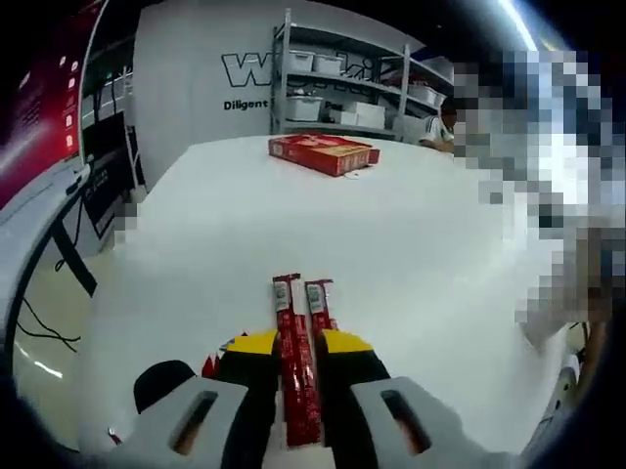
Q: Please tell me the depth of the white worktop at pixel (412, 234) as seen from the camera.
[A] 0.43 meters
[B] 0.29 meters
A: B
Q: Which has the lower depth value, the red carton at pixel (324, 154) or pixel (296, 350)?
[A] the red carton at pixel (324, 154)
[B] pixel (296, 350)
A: B
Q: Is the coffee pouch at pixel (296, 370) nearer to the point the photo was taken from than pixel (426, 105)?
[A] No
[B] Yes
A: B
